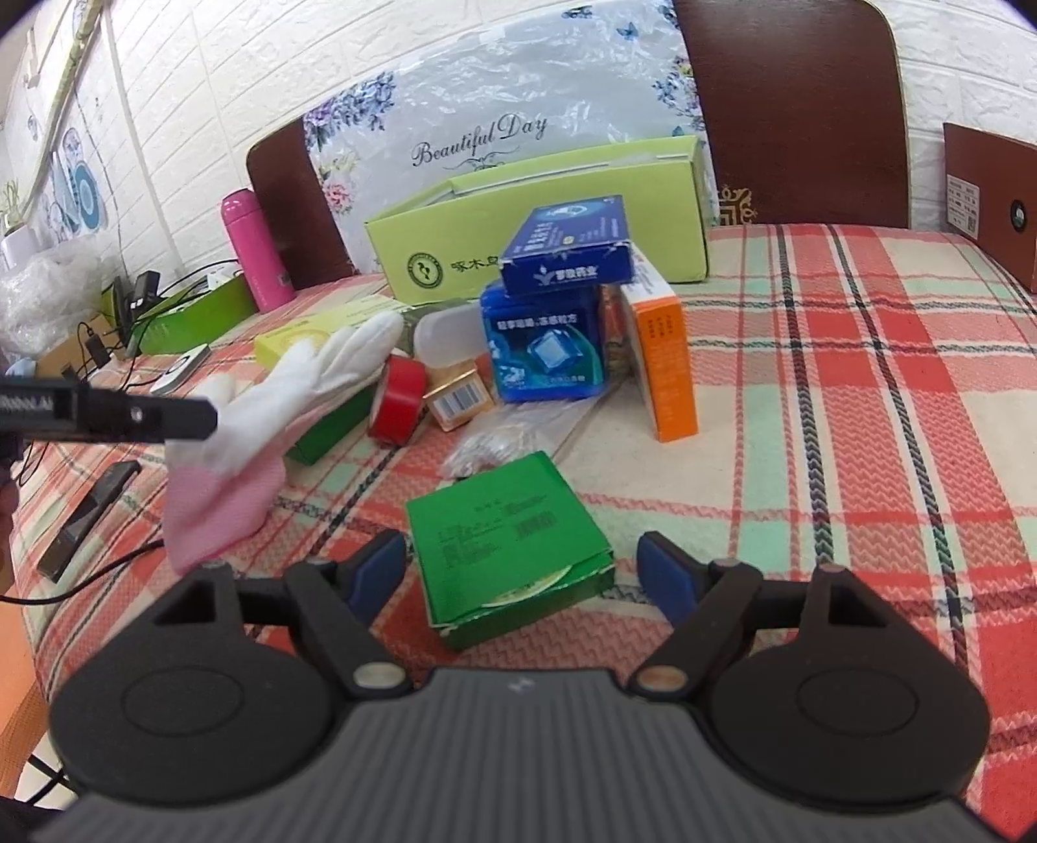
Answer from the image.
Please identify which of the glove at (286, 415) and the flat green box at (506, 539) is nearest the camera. the flat green box
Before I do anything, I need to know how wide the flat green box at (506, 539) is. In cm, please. 6.1 centimeters
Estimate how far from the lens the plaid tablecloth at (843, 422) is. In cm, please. 18.2 centimeters
